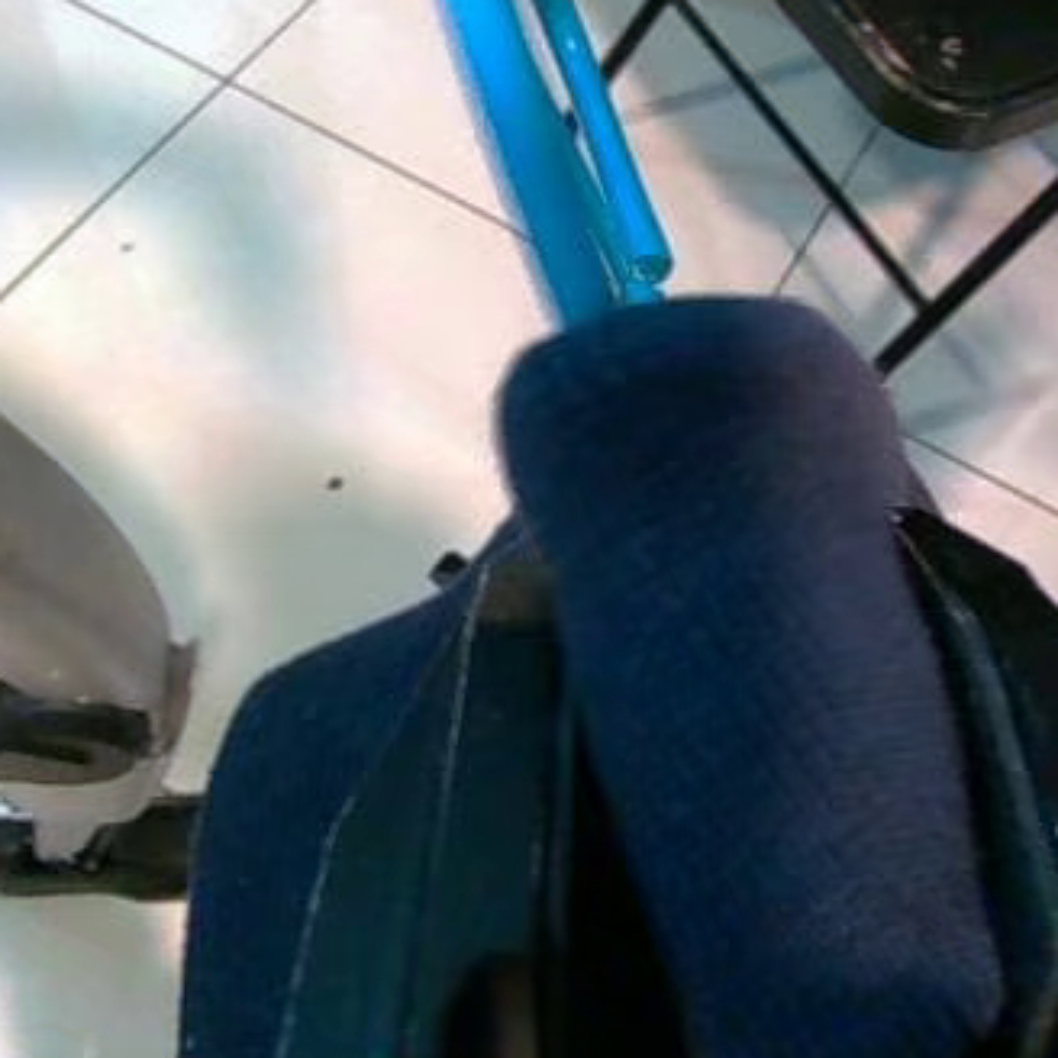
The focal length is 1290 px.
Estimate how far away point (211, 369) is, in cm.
95.9
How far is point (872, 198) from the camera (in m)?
1.17
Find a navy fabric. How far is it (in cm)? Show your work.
Position in the image: (701, 449)
Edges: (598, 767), (941, 667)
Apparent span = sqrt((941 - 598)^2 + (767 - 667)^2) = 357 px
Real span ≈ 2.1 cm
Distance from the camera = focal length * real span / apparent span = 1290 * 2.1 / 357 = 7.6 cm
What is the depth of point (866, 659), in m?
0.07
